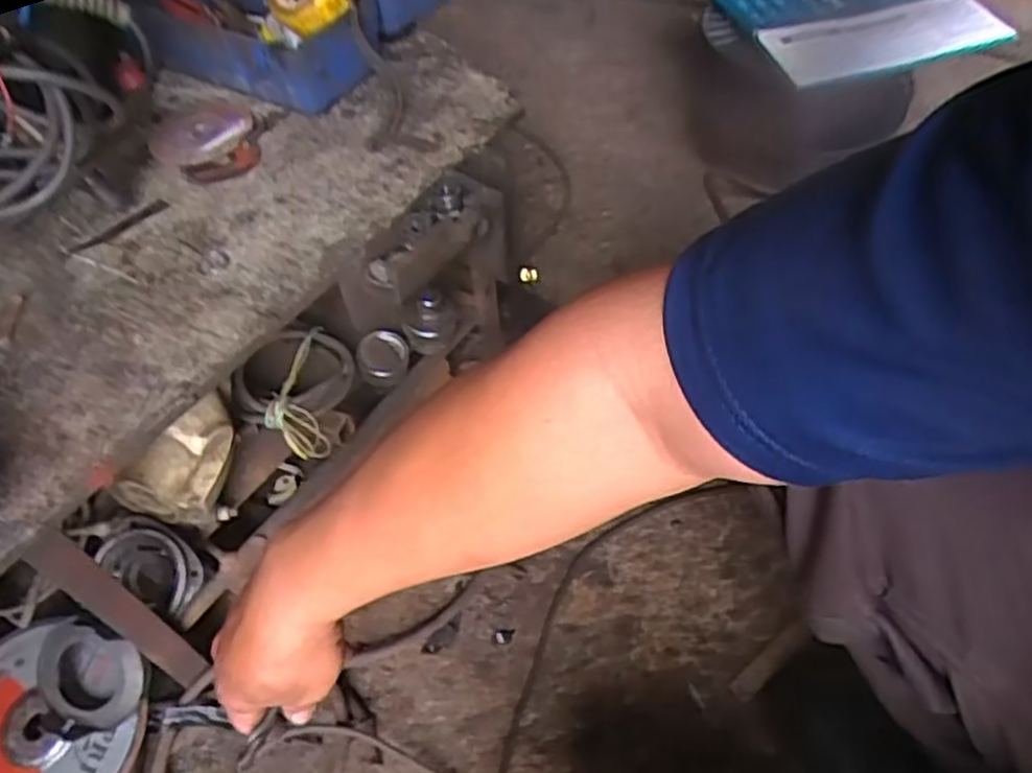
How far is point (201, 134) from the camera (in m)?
0.69
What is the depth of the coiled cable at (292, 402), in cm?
74.1
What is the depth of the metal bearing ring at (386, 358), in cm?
77.0
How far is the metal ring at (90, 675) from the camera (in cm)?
63.2
